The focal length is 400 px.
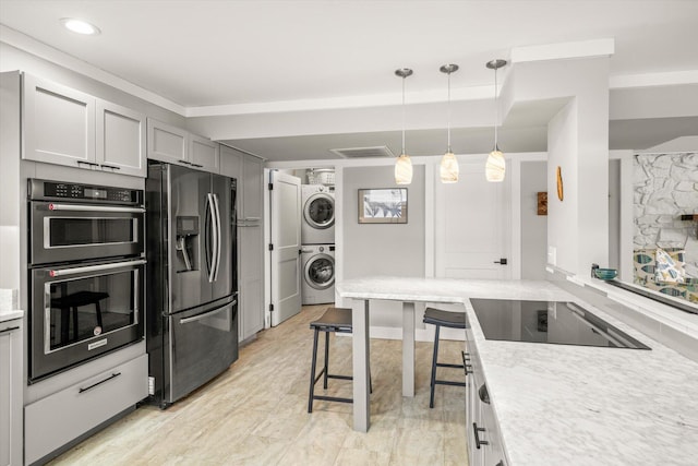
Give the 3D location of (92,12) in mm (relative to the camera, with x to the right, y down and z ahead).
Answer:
(-1304, -1119, 2045)

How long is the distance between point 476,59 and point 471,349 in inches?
73.7

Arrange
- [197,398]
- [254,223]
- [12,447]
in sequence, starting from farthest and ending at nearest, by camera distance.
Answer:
[254,223] → [197,398] → [12,447]

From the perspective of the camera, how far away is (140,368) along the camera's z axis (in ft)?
8.95

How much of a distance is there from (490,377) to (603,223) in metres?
1.70

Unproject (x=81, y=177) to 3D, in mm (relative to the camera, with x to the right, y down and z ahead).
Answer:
(-1548, -322, 2328)

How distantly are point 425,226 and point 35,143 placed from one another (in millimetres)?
3549

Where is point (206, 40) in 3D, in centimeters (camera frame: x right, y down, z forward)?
(-83, -112, 236)

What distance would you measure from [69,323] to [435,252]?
346 centimetres

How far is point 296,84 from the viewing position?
10.2ft

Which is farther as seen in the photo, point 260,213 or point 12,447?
point 260,213

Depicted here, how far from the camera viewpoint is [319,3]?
1957 millimetres

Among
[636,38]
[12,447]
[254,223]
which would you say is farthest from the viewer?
[254,223]

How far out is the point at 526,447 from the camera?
2.44ft

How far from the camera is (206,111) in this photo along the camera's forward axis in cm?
368

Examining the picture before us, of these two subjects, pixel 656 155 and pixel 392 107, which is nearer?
pixel 392 107

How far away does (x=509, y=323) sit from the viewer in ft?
5.67

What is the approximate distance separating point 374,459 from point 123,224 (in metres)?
2.09

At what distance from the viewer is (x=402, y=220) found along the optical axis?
4.63m

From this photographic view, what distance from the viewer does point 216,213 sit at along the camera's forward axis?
317cm

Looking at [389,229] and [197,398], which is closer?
[197,398]

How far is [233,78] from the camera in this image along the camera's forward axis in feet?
9.72

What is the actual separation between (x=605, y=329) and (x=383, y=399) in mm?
1741
